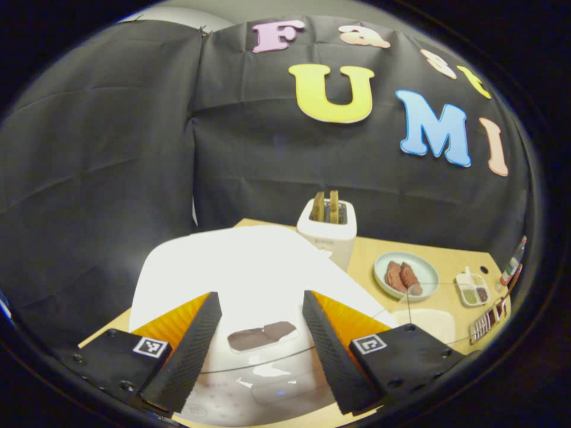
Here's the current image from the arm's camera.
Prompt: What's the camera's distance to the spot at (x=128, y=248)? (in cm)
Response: 57.2

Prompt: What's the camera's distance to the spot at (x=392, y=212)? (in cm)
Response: 71.1

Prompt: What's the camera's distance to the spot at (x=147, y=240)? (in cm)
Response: 65.3

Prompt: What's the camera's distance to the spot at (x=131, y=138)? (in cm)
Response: 50.9

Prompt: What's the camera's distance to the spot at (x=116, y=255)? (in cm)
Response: 51.6

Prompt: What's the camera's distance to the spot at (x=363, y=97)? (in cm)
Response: 58.2

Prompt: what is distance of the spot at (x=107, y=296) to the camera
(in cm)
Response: 45.2

